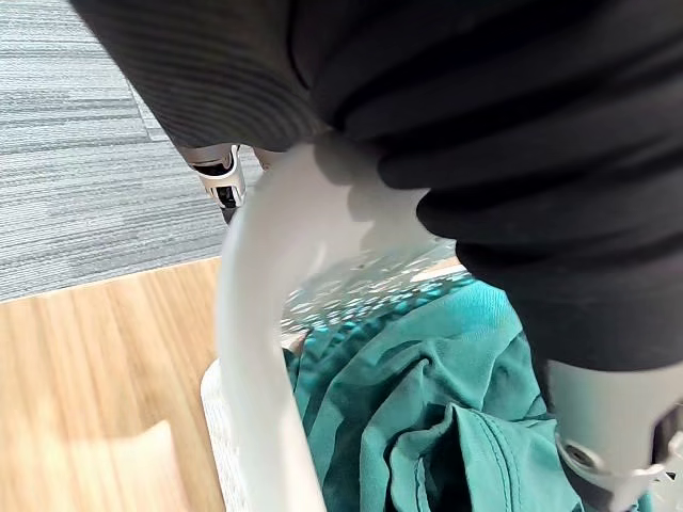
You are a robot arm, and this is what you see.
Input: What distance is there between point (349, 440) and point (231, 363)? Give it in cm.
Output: 12.4
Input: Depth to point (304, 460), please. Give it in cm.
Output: 6.2
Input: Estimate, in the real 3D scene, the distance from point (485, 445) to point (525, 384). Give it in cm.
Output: 5.6
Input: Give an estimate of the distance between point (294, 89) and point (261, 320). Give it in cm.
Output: 4.4
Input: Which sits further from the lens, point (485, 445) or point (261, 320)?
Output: point (485, 445)
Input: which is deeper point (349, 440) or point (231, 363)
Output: point (349, 440)
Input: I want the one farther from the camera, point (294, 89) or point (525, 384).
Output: point (525, 384)
